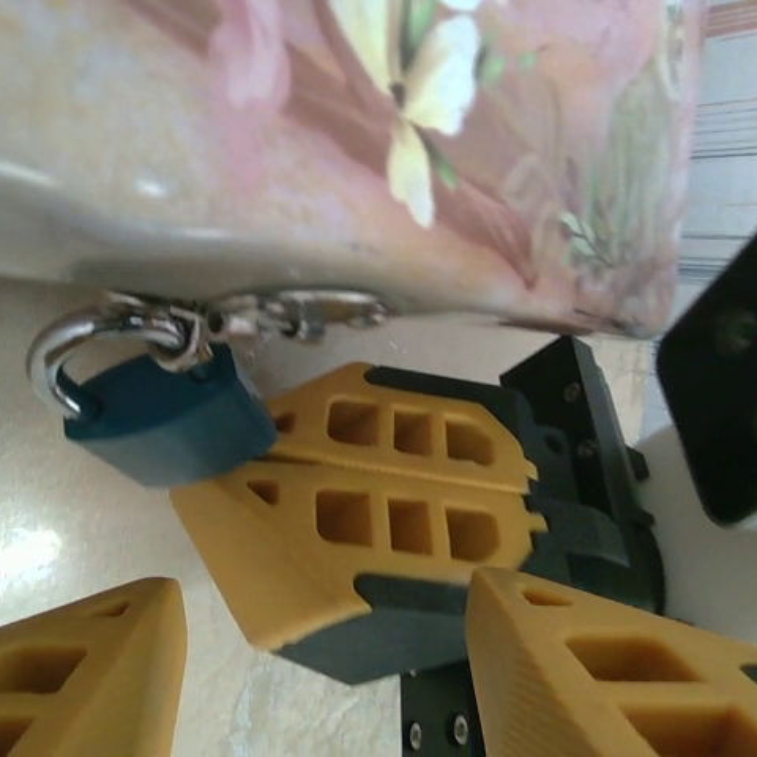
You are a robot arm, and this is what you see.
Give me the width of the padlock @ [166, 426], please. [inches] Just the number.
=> 0.9
